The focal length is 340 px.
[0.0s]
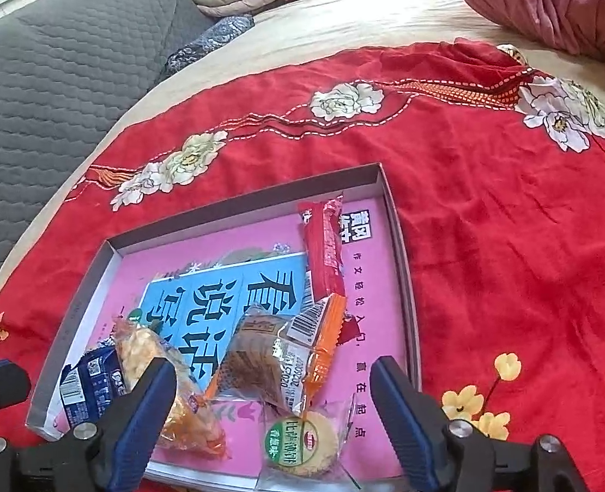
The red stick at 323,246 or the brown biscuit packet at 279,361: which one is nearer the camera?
The brown biscuit packet is the nearer one.

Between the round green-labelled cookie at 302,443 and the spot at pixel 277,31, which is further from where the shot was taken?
It would be the spot at pixel 277,31.

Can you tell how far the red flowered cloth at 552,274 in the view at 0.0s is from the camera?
16.8 cm.

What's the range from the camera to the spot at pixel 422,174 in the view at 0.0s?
That's 26.9 cm.

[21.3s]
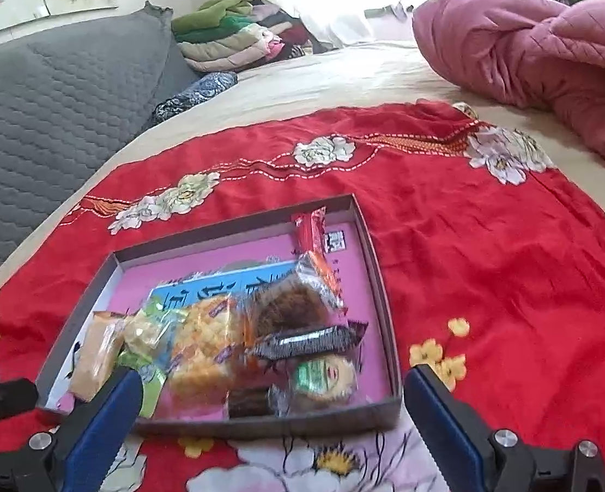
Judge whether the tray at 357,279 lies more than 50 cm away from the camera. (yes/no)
no

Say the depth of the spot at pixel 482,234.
The depth is 28.3 cm.

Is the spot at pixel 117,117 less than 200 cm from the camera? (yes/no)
yes

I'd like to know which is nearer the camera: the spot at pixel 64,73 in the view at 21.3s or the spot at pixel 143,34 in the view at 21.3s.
That would be the spot at pixel 64,73 in the view at 21.3s.

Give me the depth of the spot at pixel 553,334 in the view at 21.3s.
I'd say 18.7 cm.

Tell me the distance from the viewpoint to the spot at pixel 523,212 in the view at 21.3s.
That's 29.7 cm.

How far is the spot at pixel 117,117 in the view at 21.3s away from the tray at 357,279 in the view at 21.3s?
Straight line: 115.8 cm.

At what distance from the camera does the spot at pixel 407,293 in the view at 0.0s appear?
Maybe 18.0 cm.

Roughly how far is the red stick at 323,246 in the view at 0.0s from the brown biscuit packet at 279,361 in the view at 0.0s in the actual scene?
8.6 cm or so.

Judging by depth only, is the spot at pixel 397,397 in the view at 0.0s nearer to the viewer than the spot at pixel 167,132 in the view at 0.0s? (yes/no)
yes

